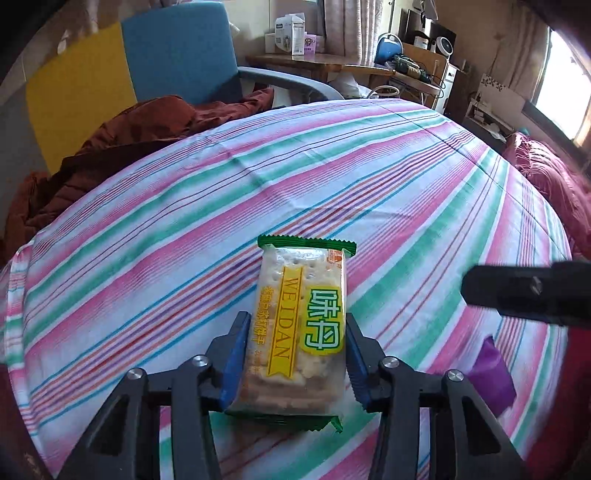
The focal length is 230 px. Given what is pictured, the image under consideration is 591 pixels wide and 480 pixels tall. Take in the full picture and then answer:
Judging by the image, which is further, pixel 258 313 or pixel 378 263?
pixel 378 263

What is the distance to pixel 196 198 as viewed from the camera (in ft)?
0.589

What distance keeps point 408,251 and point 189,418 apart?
0.168 m

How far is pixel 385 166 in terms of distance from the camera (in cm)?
22.0

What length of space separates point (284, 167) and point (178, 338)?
0.172 m

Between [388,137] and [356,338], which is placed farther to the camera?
[388,137]

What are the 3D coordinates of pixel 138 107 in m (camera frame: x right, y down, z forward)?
(-0.286, -0.279, 0.273)

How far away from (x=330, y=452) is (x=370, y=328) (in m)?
0.076

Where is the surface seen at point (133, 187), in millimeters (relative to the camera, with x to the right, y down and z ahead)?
(-173, -77, 191)

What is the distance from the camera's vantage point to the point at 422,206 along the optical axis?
0.188 metres

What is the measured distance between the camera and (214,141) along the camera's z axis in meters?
0.237

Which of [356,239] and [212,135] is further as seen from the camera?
[212,135]

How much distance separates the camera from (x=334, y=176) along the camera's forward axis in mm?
202

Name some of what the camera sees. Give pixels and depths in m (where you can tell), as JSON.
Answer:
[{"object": "wooden desk", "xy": [332, 67], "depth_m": 0.564}, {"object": "cracker packet", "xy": [301, 329], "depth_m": 0.101}, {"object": "striped cloth", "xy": [222, 229], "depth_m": 0.162}, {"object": "purple sachet", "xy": [491, 373]}, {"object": "crumpled rust-red fabric", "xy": [140, 129], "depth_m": 0.268}]

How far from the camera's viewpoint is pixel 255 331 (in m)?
0.101

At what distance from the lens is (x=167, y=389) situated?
6.2 cm

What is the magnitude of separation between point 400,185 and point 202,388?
231 mm

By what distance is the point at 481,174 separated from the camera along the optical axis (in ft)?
0.802
